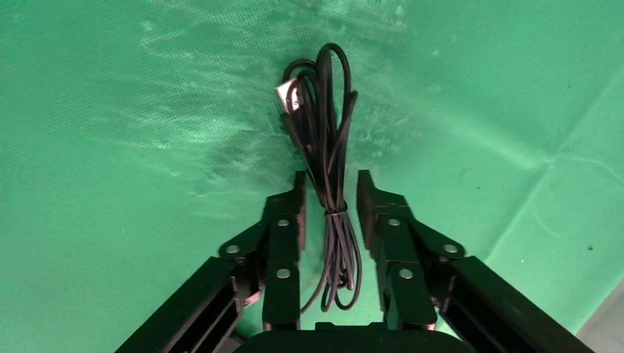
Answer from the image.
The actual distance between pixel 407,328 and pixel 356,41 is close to 5.1 inches.
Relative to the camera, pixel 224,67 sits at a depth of 5.7 inches.
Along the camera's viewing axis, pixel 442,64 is 6.6 inches out.
